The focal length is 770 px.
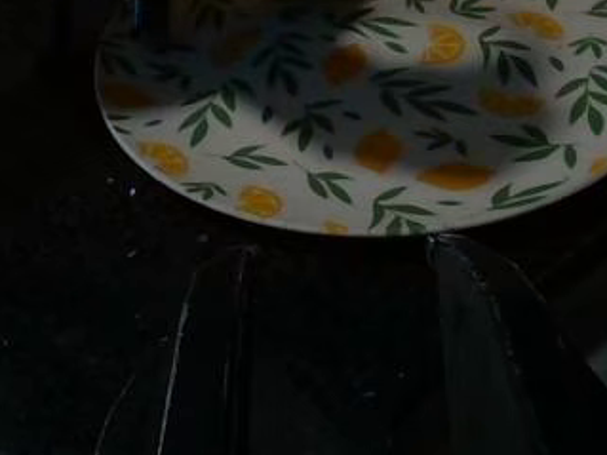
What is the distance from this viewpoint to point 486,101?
0.785 feet

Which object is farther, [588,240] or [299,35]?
[299,35]

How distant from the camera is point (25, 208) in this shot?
0.750 ft

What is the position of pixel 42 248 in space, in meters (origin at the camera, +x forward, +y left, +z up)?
(0.217, 0.074, -0.005)

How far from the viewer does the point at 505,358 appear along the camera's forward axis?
8.0cm

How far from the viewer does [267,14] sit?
27.8 centimetres

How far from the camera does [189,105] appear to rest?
0.817 ft

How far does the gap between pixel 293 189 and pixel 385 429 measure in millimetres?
75

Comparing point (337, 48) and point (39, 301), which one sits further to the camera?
point (337, 48)

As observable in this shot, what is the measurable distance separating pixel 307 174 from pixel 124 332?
0.069 metres

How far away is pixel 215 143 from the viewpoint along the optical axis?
9.31 inches

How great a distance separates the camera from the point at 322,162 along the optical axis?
0.745 feet

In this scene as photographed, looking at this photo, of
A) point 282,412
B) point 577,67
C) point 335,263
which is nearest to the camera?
point 282,412

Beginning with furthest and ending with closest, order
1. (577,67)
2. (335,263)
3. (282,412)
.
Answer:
1. (577,67)
2. (335,263)
3. (282,412)

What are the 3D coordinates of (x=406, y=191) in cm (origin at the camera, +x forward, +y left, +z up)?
(21.5, -2.9, 1.1)

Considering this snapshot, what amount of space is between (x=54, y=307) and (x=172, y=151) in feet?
0.197

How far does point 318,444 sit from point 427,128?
106 mm

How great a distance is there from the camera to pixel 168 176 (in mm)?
225

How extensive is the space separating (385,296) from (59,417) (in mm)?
83

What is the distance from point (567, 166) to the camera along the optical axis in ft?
0.702

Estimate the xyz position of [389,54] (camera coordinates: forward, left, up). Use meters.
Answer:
(0.260, -0.029, 0.060)

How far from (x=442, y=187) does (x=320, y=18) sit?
95mm

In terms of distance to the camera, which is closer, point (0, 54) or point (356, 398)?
point (356, 398)
